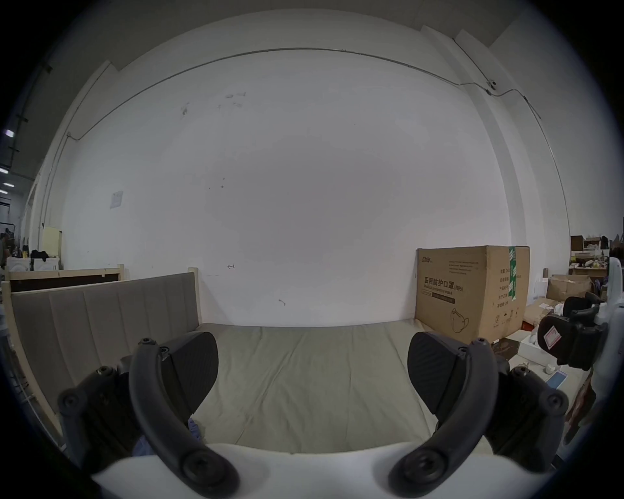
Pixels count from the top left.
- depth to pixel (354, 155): 117.4 cm
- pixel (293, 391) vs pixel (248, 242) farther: Pixel (248, 242)
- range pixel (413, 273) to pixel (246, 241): 115.2 cm
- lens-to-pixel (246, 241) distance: 112.9 cm
